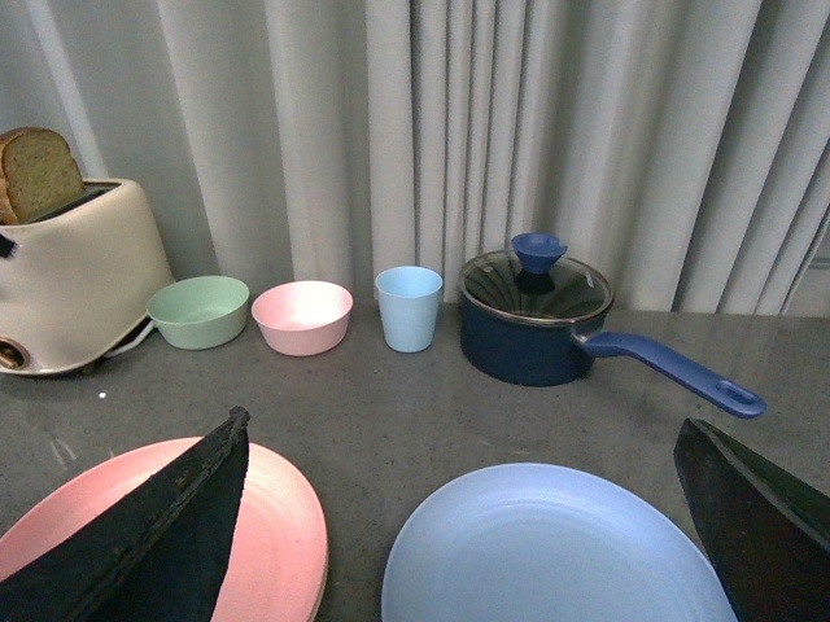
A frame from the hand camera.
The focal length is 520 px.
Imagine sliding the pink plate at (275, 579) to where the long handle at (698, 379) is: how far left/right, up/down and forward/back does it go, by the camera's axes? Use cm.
Right: 32.7cm, up: 12.9cm and forward: 7.0cm.
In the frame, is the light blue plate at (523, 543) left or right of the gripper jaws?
Right.
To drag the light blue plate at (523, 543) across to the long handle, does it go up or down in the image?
Up.
